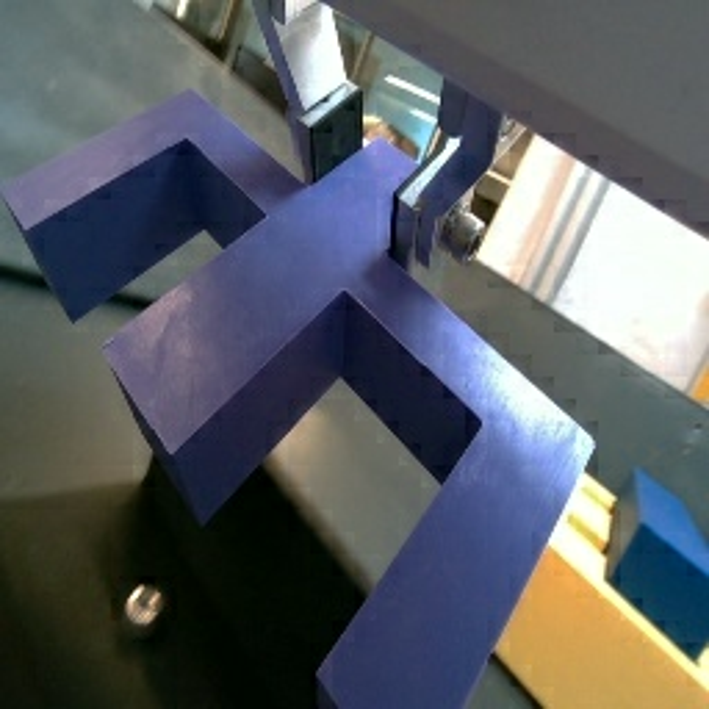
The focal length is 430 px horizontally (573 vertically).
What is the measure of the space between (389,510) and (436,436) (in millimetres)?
131

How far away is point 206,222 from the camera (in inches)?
8.59

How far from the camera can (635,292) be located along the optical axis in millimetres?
535

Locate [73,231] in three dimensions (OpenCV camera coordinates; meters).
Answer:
(-0.116, -0.039, 0.182)

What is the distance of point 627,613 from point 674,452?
323 mm

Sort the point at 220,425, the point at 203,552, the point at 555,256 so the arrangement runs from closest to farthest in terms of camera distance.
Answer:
1. the point at 220,425
2. the point at 203,552
3. the point at 555,256

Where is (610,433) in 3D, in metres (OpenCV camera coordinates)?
(0.282, 0.064, 0.457)

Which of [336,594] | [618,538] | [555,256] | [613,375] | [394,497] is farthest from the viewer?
[555,256]

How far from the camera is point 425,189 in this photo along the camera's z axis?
6.12 inches

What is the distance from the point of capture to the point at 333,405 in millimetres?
365

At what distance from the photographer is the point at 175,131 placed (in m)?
0.202

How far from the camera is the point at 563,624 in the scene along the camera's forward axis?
7.65 inches

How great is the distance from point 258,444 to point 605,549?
0.718 ft

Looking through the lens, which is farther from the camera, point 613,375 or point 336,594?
point 613,375

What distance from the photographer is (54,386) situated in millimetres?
195

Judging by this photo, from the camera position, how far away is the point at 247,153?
7.68 inches

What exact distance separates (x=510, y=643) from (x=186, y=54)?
0.425 m

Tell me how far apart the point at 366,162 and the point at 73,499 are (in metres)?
0.151

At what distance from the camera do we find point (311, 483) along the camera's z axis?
0.818 feet

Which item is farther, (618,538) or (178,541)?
(618,538)

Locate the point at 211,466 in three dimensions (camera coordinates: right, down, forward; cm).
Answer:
(-4.4, 2.8, 14.1)

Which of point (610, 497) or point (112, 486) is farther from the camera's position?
point (610, 497)

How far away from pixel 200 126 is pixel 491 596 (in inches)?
7.54
